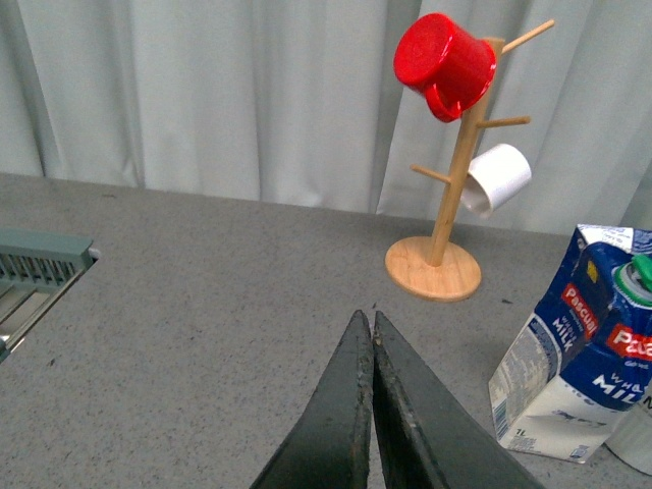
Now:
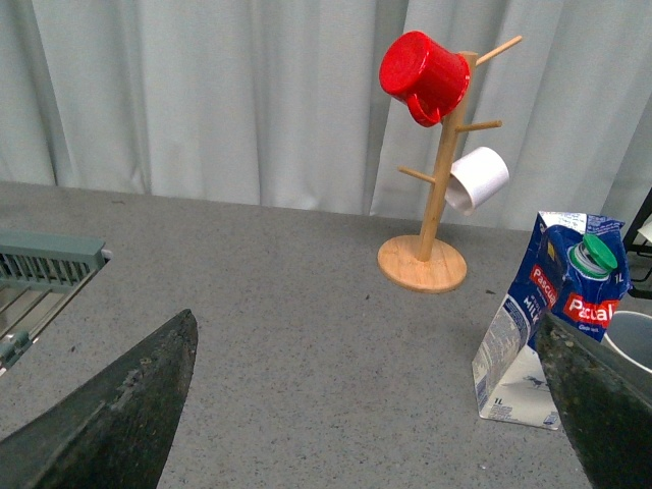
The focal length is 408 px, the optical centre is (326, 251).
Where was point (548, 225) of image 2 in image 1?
[589, 242]
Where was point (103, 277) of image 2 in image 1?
[89, 280]
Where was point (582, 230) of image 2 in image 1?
[627, 248]
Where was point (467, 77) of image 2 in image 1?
[492, 67]
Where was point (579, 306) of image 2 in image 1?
[627, 339]
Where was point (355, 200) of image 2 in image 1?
[361, 197]
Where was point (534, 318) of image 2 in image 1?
[566, 344]
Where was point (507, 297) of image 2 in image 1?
[533, 317]
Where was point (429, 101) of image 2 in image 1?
[449, 93]
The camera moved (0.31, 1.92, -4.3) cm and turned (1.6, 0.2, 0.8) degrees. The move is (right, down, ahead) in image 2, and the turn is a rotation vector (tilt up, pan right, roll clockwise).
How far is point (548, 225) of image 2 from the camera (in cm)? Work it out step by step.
Match in image 1: (589, 242)
Lens distortion: small
With the camera's turn undone = (589, 242) rotated by (-1.6, -0.2, -0.8) degrees = (587, 250)
Parallax in x = 587 - 548 = 39 px
Pixels from centre = 587 - 326 = 261 px
Depth = (focal length * move right - pixels from centre * move ahead) / parallax = (408 * 0.31 - 261 * (-4.3)) / 39 = (126.48 - (-1122.3)) / 39 = 1248.78 / 39 = 32.0 cm
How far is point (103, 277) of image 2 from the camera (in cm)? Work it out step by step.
Match in image 1: (89, 280)
Lens distortion: small
With the camera's turn undone = (89, 280) rotated by (-1.6, -0.2, -0.8) degrees = (87, 295)
Parallax in y = 295 - 277 = 18 px
Pixels from centre = 295 - 251 = 44 px
Depth = (focal length * move down - pixels from centre * move ahead) / parallax = (408 * 1.92 - 44 * (-4.3)) / 18 = (783.36 - (-189.2)) / 18 = 972.56 / 18 = 54.0 cm
